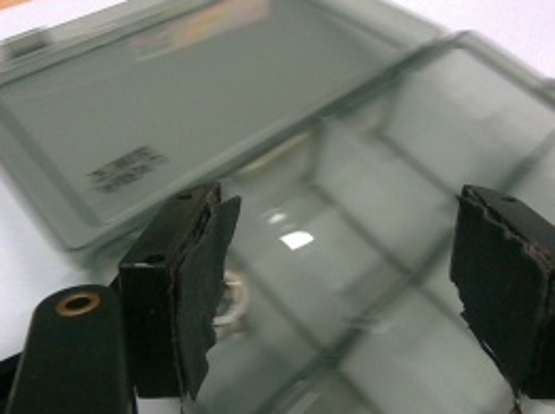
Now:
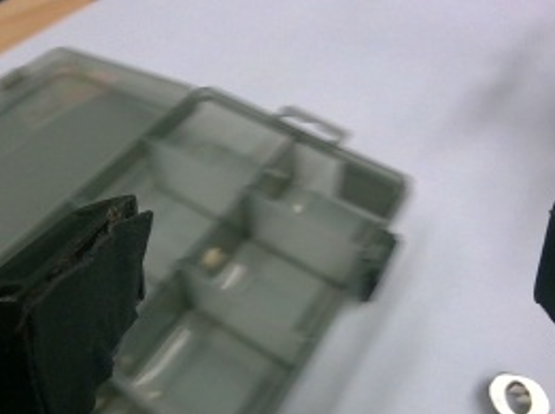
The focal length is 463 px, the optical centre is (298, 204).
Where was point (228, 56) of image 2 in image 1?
[451, 9]
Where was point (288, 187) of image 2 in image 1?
[525, 173]
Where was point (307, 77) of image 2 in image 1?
[539, 55]
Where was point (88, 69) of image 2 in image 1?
out of view
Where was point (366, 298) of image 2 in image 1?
out of view
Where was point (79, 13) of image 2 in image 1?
out of view
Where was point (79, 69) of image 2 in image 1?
out of view
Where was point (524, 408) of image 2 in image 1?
out of view
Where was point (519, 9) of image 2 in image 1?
out of view
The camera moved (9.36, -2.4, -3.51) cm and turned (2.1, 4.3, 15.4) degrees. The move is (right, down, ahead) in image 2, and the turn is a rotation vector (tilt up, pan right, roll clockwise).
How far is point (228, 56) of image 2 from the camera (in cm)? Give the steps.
Match in image 1: (451, 9)
Lens distortion: small
Corrected for the turn = (451, 9) rotated by (-2.1, -4.3, -15.4) degrees = (359, 4)
Disparity in x = 359 - 228 = 131 px
Pixels from centre = 359 - 298 = 61 px
Depth = (focal length × move right - pixels from centre × move ahead) / disparity = (463 × 9.36 - 61 × (-3.51)) / 131 = (4333.68 - (-214.11)) / 131 = 4547.79 / 131 = 34.7 cm
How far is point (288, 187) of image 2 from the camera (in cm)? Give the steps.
Match in image 1: (525, 173)
Lens distortion: small
Corrected for the turn = (525, 173) rotated by (-2.1, -4.3, -15.4) degrees = (470, 138)
Disparity in x = 470 - 288 = 182 px
Pixels from centre = 470 - 298 = 172 px
Depth = (focal length × move right - pixels from centre × move ahead) / disparity = (463 × 9.36 - 172 × (-3.51)) / 182 = (4333.68 - (-603.72)) / 182 = 4937.4 / 182 = 27.1 cm
